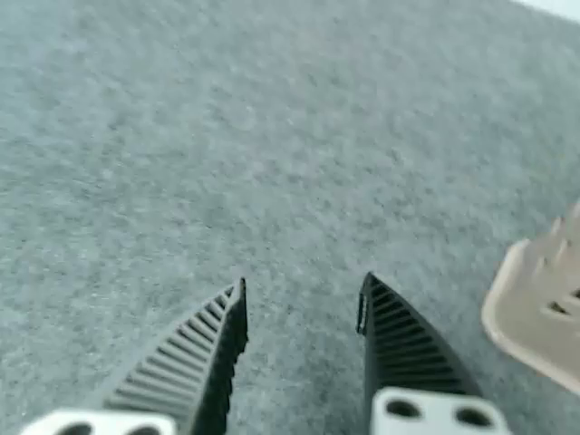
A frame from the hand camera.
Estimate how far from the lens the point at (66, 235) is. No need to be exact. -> roughly 20 centimeters
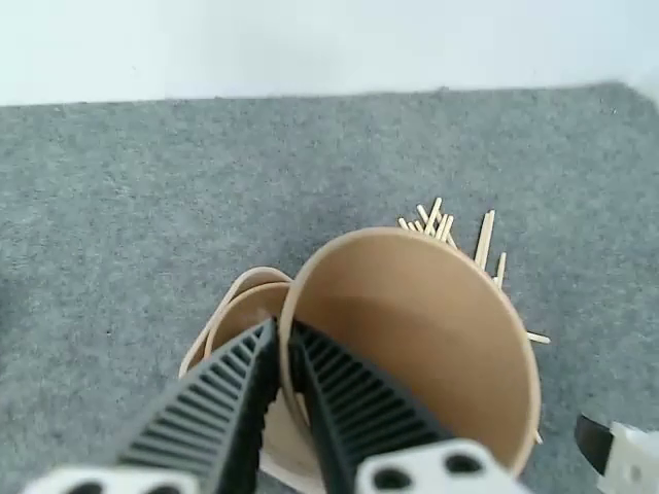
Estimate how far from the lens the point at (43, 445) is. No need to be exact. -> roughly 34 centimeters
